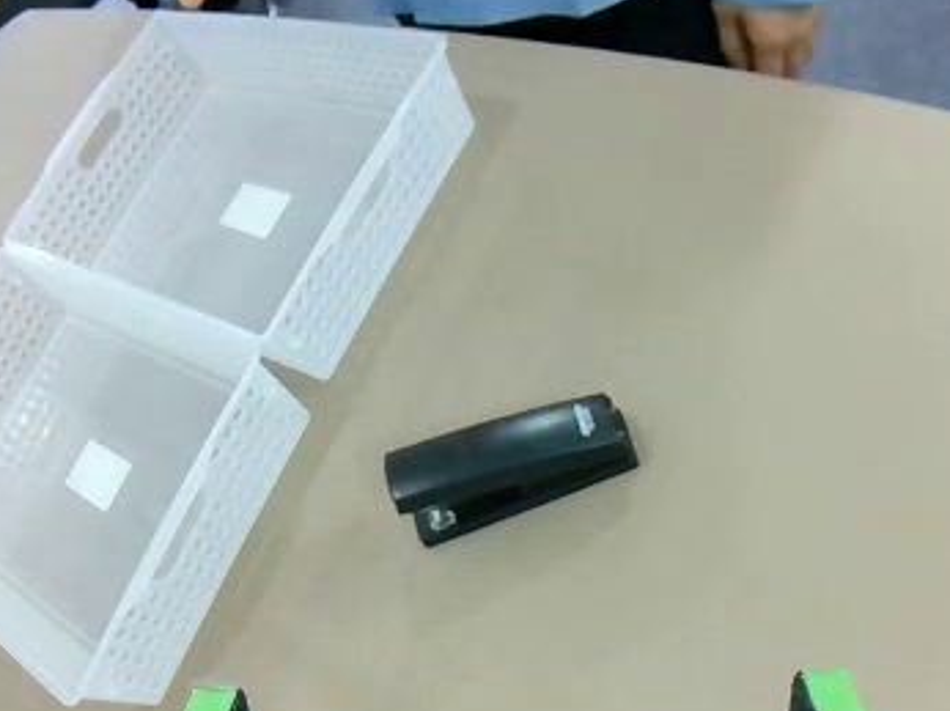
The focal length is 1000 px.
How long is the black stapler at [459, 481] please? I need it in inches.
4.5in.
Range to the black stapler at [459, 481]? I need it in inches.
18.3in.
Where along the depth axis is the small white label at [259, 207], counting from the camera? I need it in inches.
25.9in.
Between the small white label at [259, 207] and the black stapler at [459, 481], how far is it? I need it in inches.
11.8in.
